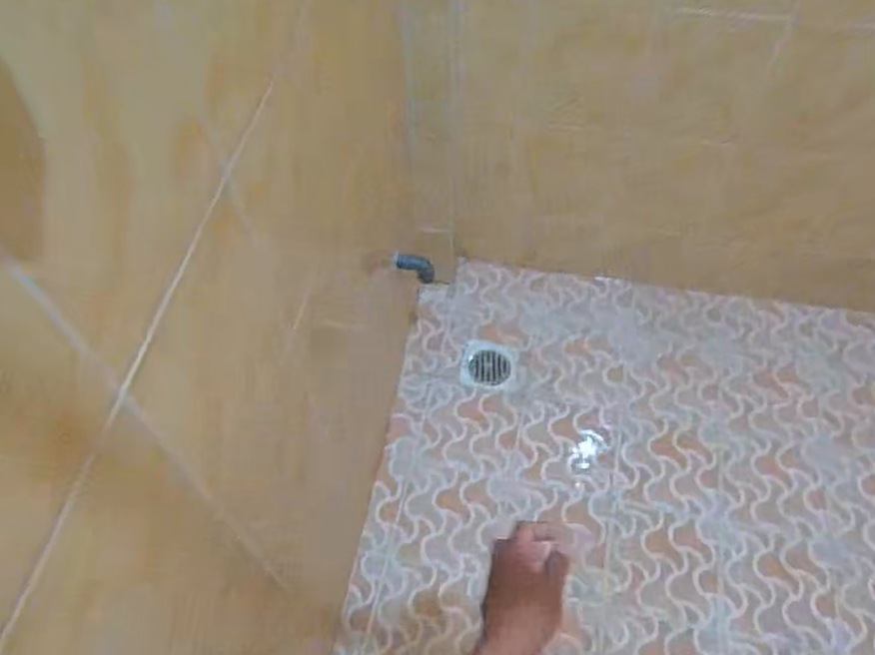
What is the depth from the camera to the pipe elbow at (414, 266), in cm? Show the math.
Edges: (395, 256), (434, 279)
Actual span parallel to the image plane ≈ 8.4 cm
Apparent span = √((434 − 395)² + (279 − 256)²) = 45 px
Focal length ≈ 710 px
Depth = focal length × actual span / apparent span = 710 × 8.4 / 45 = 132.5 cm
